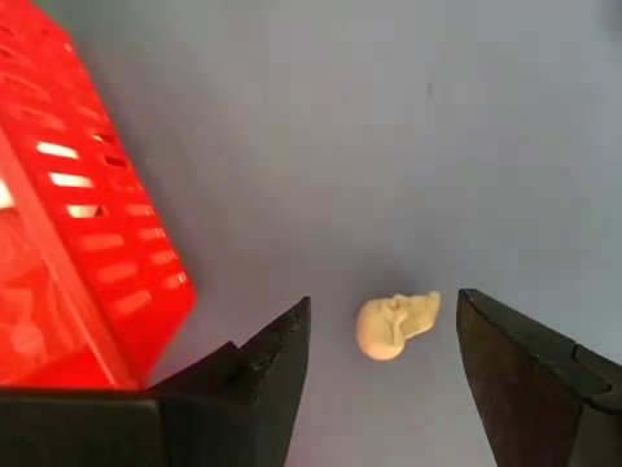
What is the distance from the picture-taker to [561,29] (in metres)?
0.102

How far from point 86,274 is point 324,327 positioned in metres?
0.069

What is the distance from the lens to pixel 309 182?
120mm

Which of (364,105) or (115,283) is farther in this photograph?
(364,105)

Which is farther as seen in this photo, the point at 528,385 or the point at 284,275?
the point at 284,275

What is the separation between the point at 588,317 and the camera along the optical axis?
0.111 metres

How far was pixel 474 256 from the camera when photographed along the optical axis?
4.50 inches

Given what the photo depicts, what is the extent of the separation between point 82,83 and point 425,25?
0.306ft

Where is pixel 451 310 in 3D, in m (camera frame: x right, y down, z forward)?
(0.040, 0.022, 0.118)

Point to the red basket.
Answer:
(22, 221)

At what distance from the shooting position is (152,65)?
12.4 centimetres

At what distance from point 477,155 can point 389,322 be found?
51 millimetres

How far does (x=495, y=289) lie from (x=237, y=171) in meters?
0.081

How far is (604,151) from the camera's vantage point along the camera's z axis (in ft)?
0.342

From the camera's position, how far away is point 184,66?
12.2 centimetres

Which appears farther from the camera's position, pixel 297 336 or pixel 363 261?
pixel 363 261

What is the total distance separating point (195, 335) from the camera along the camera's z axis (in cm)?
13.4

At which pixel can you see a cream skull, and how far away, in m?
(393, 326), 0.108 m

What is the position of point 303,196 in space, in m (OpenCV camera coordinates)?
(-0.002, -0.011, 0.121)
